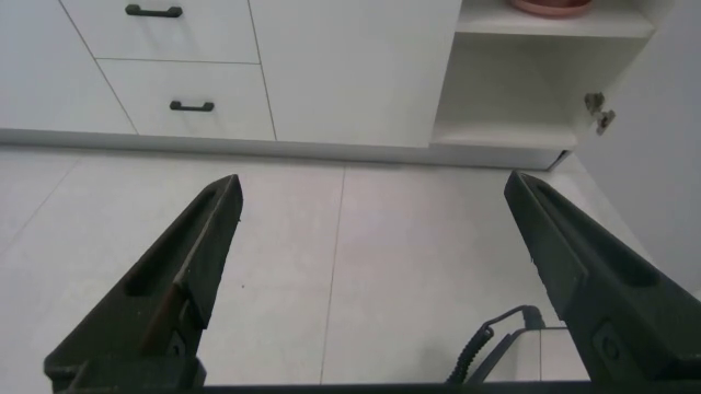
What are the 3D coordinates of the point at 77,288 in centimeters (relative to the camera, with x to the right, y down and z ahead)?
(-57.2, 17.9, 74.2)

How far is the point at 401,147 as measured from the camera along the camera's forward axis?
3.086 feet

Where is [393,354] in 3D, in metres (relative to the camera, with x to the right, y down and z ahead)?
(0.080, 0.280, 0.665)

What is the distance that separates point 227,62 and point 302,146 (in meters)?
0.294

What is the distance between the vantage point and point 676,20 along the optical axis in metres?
0.604

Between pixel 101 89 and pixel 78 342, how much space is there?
0.946 metres

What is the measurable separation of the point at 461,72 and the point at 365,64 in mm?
465

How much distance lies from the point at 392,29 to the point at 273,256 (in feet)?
1.724

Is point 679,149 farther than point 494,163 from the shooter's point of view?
No

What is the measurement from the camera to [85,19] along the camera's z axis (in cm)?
67.9

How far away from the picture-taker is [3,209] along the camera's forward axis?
2.859 feet

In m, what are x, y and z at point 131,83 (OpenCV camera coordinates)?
(-0.486, -0.266, 0.790)

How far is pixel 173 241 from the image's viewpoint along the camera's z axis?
0.093 metres

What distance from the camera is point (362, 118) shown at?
2.707 ft

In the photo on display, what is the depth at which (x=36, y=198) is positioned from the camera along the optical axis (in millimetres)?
896

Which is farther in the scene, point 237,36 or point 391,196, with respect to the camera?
point 391,196

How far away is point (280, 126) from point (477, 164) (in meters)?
0.530

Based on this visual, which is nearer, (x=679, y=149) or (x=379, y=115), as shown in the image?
(x=679, y=149)

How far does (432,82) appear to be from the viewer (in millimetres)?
739

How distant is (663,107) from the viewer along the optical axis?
0.637 metres

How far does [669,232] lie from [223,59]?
91.0 centimetres
